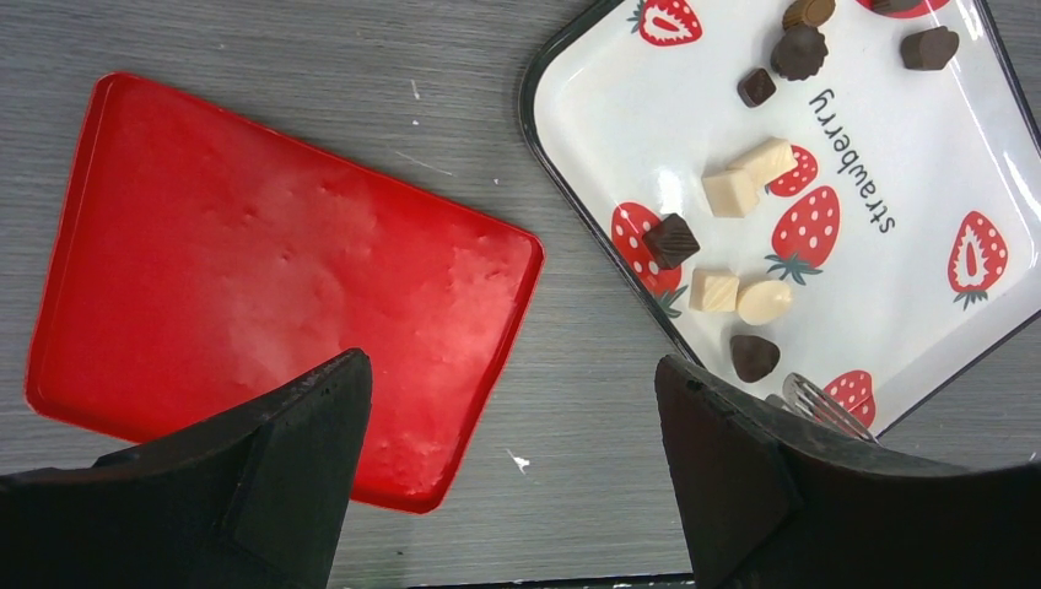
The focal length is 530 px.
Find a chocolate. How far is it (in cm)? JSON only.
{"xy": [670, 239], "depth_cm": 31.9}
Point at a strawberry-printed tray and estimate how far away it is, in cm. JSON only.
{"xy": [894, 230], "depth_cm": 35.6}
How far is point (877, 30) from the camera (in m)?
0.319
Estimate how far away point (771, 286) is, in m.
0.340
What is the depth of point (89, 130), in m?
0.273
